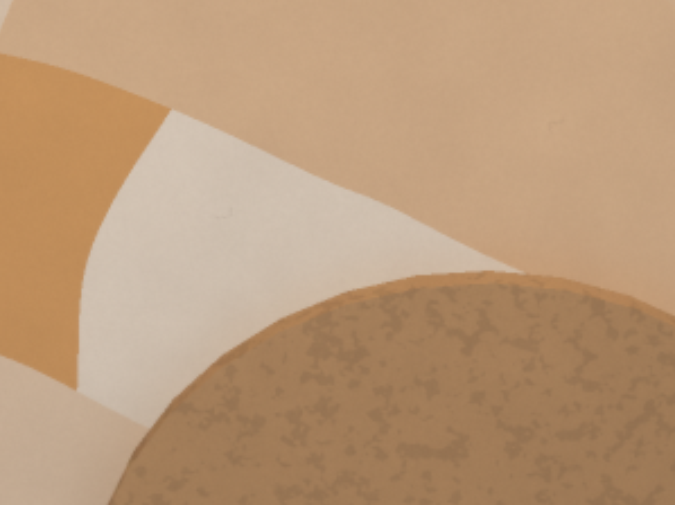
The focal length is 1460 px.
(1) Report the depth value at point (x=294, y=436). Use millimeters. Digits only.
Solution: 185
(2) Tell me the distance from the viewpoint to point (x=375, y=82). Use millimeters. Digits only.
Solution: 172
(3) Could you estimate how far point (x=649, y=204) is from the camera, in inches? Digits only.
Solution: 7
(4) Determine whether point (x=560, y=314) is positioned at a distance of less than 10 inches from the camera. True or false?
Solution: true
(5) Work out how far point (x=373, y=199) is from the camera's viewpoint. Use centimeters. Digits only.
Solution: 18
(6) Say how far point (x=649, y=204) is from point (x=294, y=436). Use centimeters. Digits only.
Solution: 5
